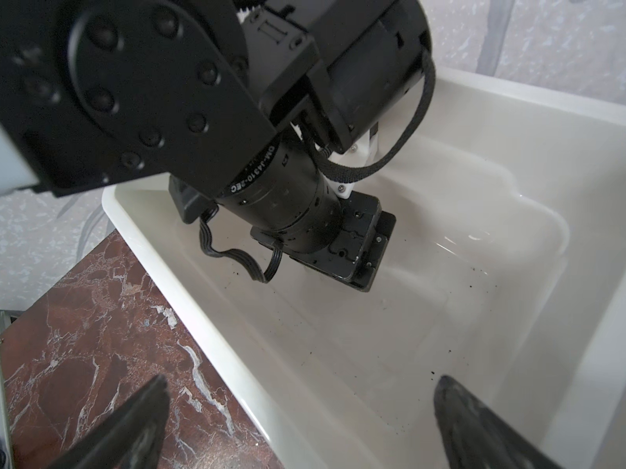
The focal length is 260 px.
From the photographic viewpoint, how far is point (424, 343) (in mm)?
271

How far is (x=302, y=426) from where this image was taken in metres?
0.123

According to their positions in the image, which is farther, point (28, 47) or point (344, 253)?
point (344, 253)

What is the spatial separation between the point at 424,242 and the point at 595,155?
0.554ft

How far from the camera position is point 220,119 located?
0.077 meters

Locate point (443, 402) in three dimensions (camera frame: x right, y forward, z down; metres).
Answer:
(0.043, 0.090, 0.052)

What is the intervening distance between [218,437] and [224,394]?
36 millimetres

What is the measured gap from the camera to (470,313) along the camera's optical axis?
0.903 ft

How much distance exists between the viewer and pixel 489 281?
0.937 feet

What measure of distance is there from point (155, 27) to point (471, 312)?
314 millimetres

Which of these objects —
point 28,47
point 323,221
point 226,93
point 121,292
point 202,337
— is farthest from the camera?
point 121,292

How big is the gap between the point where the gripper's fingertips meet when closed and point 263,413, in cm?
3.9

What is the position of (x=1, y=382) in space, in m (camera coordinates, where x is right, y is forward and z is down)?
(-0.452, 0.355, 0.201)

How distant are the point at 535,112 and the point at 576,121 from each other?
1.9 centimetres

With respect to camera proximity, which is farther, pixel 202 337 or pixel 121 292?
pixel 121 292

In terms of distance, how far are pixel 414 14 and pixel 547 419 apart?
16.1 centimetres

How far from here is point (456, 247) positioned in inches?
11.98

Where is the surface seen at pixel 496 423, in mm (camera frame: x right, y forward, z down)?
(48, 72, 46)

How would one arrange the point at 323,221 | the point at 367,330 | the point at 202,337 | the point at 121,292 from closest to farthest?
1. the point at 202,337
2. the point at 323,221
3. the point at 367,330
4. the point at 121,292

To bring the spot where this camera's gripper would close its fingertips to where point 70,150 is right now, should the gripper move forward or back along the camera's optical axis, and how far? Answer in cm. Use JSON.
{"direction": "back", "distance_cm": 3.0}

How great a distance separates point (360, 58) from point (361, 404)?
267 mm

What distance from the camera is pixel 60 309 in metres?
0.394

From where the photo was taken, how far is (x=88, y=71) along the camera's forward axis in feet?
0.182

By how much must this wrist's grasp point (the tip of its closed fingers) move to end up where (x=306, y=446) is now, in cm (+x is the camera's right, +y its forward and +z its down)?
(0.4, 1.7, 3.3)

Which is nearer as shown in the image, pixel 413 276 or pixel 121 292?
pixel 413 276

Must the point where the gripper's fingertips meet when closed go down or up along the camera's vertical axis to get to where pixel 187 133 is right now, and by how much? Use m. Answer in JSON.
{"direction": "up", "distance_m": 0.078}

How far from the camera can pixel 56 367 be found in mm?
348
